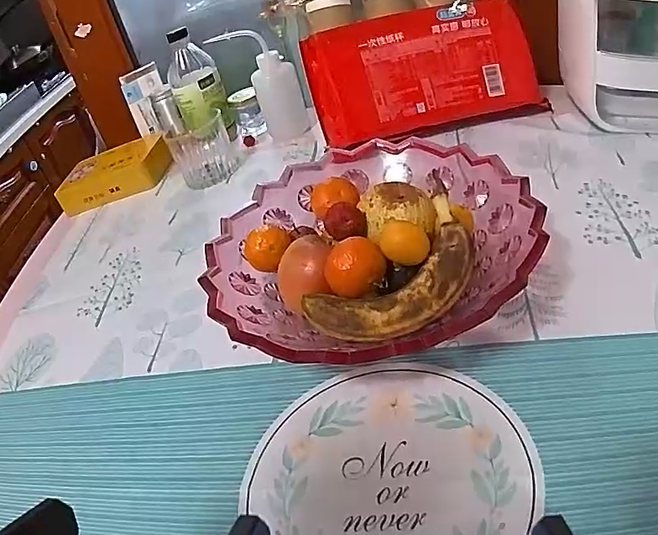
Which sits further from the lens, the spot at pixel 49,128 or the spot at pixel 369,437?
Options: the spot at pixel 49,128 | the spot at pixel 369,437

the spot at pixel 49,128

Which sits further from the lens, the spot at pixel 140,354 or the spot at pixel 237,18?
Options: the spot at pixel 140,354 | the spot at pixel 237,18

the spot at pixel 237,18

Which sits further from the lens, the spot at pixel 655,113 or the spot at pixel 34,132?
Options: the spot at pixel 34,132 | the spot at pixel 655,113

the spot at pixel 34,132

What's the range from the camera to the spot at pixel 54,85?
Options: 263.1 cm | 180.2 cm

180.2 cm

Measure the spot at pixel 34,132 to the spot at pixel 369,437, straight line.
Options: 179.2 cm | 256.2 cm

179.2 cm

